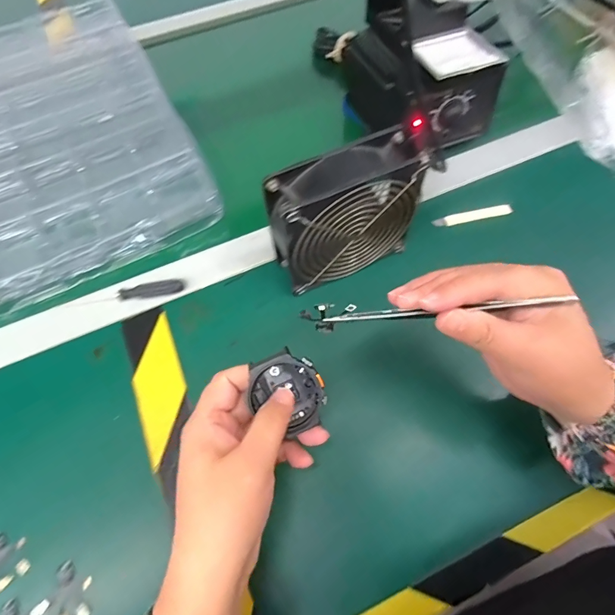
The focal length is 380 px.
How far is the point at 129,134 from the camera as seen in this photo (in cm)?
44.0

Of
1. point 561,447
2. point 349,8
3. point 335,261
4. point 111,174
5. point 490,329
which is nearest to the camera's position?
point 490,329

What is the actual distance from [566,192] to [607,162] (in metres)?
0.138

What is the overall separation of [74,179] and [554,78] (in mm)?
544

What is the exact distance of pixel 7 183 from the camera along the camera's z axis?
0.425 metres

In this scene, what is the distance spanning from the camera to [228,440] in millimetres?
220

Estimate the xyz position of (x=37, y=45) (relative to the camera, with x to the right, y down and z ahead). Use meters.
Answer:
(-0.391, -0.379, 0.537)

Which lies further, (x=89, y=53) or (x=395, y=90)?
(x=89, y=53)

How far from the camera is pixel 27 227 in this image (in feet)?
1.272

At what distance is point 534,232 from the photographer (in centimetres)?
60.8

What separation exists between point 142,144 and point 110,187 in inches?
2.64

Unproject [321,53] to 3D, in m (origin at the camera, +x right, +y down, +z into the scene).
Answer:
(0.020, -0.359, 0.523)

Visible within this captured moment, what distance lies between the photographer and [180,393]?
324 millimetres

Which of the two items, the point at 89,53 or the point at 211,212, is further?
the point at 89,53

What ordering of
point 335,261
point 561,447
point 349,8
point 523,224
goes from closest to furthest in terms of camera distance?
point 561,447
point 335,261
point 349,8
point 523,224

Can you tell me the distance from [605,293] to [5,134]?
85.5 centimetres

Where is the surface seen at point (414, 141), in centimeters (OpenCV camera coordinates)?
(11.5, -17.9, 40.1)

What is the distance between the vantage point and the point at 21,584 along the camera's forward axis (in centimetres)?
27.1

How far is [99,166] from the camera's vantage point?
42.0 centimetres

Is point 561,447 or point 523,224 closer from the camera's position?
point 561,447

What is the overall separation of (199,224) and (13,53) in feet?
1.403

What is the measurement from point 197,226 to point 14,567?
1.028 ft

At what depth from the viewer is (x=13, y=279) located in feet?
1.164
